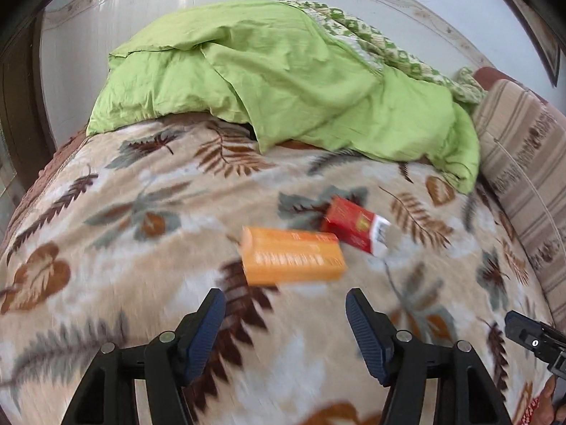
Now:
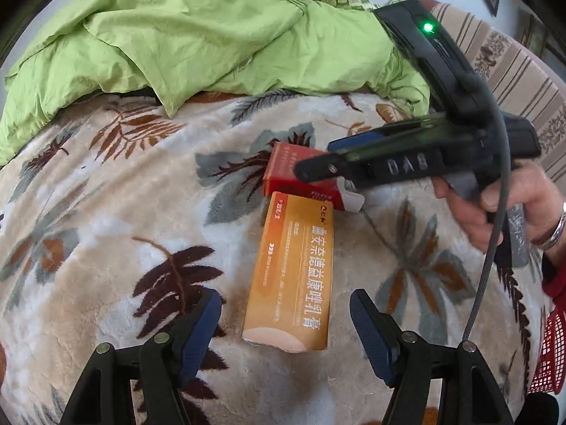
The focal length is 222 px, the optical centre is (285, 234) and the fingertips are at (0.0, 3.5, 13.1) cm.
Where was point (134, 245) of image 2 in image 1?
[226, 241]
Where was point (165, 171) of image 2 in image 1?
[256, 198]
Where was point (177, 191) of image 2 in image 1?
[262, 215]
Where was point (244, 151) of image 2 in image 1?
[313, 199]
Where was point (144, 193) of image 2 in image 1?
[238, 209]
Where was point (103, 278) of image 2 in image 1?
[198, 253]
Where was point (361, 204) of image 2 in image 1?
[385, 255]
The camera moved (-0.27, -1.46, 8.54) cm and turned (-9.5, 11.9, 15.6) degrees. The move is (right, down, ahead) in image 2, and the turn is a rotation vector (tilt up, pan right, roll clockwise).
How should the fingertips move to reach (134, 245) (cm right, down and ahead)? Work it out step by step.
Same point in image 1: (226, 241)
Lens distortion: too large to triangulate
Estimated depth ≈ 13.3 cm
Right of the camera ≈ -11.0 cm
Down from the camera ≈ 0.8 cm
Offset = (right, down, depth) - fingertips = (-11.0, 0.8, 13.3) - (0.0, 3.5, 13.1) = (-11.0, -2.7, 0.2) cm
Would closing now pinch that exact spot? no
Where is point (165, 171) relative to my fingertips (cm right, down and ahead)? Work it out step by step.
Same point in image 1: (256, 198)
Lens distortion: too large to triangulate
Estimated depth ≈ 17.8 cm
Right of the camera ≈ -11.2 cm
Down from the camera ≈ -5.8 cm
Offset = (right, down, depth) - fingertips = (-11.2, -5.8, 17.8) - (0.0, 3.5, 13.1) = (-11.2, -9.3, 4.7) cm
Would closing now pinch that exact spot? no
